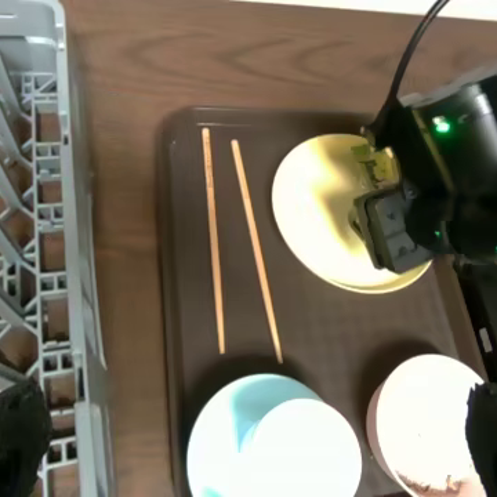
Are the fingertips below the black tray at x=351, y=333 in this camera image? Yes.
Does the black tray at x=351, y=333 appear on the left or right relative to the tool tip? For alignment with the black tray at x=351, y=333, the direction of travel is right.
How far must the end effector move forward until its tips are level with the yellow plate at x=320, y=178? Looking down the gripper's axis, the fingertips are behind the yellow plate at x=320, y=178 by 40.2 cm.
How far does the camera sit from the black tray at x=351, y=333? The z-distance from the camera to the black tray at x=351, y=333 is 43.0 cm.
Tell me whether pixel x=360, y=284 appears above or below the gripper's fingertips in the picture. In the picture, pixel x=360, y=284 is above the gripper's fingertips.
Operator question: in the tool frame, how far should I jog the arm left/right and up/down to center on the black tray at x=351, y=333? The sideways and vertical offset from the gripper's axis to the black tray at x=351, y=333 is 9.3 cm to the right and 19.0 cm down.
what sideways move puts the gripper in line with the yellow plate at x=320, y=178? The lateral move that lines the hand up with the yellow plate at x=320, y=178 is 7.2 cm to the right.
